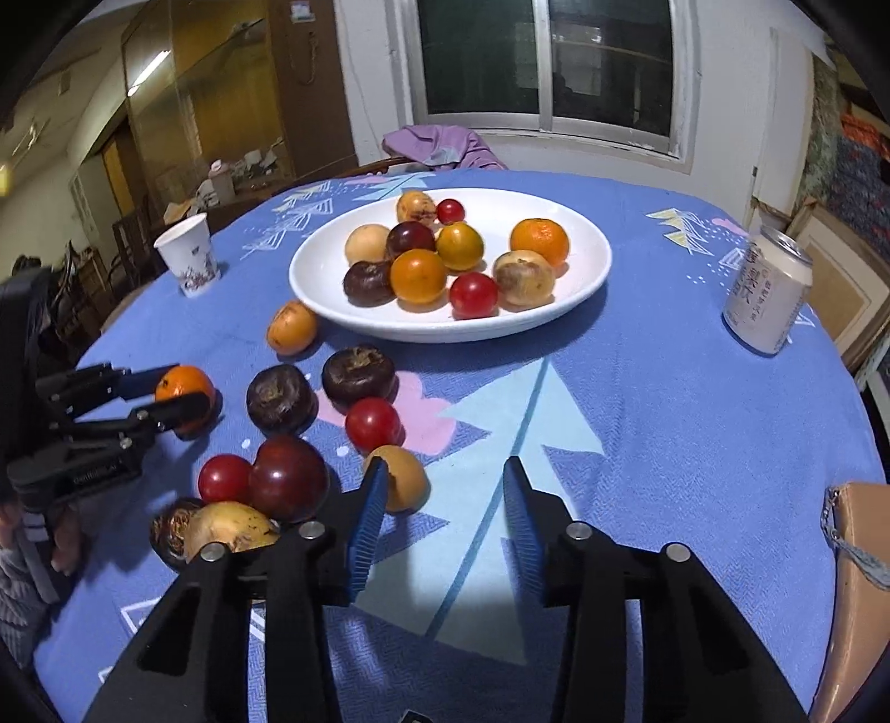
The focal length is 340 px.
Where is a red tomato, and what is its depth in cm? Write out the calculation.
Position in the image: (372, 420)
Endpoints: (346, 431), (398, 416)
Size in pixels = √((398 - 346)² + (431 - 416)²) = 54 px
Actual size ≈ 2.6 cm
Depth = focal length × actual size / size in pixels = 340 × 2.6 / 54 = 16.4 cm
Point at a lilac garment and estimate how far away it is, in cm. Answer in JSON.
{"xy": [437, 147], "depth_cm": 92.1}
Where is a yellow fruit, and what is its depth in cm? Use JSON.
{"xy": [459, 242], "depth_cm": 24.0}
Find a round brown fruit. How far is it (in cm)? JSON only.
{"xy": [523, 275], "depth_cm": 20.0}
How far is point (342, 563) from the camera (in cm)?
6.9
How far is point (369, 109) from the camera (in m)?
1.080
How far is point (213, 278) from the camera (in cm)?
32.7
